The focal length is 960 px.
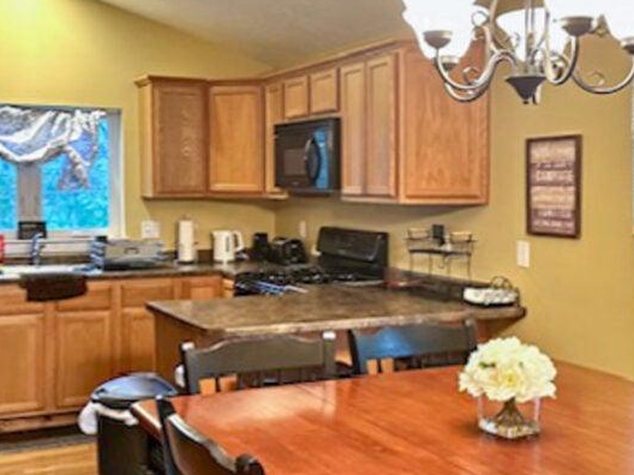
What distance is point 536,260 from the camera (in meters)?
4.10

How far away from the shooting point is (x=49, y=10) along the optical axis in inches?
247

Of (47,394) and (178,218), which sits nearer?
(47,394)

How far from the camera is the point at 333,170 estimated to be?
509 centimetres

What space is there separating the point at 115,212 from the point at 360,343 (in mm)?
3985

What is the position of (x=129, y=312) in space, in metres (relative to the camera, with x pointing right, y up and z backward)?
(-1.12, -0.45, -5.78)

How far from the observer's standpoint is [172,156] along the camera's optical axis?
6.29 meters

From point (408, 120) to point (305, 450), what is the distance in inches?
105

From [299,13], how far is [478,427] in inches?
136

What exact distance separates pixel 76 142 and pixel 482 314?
346 centimetres

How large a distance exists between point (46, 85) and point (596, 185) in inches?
153

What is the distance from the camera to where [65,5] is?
20.7 feet

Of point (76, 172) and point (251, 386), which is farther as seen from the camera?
point (76, 172)

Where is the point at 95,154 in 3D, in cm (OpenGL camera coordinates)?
(-148, 55, -655)

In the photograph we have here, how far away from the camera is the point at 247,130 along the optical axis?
20.6 ft

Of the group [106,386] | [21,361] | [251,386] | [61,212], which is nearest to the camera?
[251,386]

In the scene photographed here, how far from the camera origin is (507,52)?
2398mm

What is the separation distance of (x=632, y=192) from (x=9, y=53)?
4.20 metres

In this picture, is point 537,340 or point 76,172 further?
point 76,172

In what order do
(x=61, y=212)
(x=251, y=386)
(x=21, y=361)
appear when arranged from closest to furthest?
(x=251, y=386), (x=21, y=361), (x=61, y=212)

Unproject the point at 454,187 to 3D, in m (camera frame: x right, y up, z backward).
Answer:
(0.64, 0.23, -4.43)

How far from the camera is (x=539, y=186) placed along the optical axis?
4.05 metres

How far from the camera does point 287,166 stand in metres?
5.71
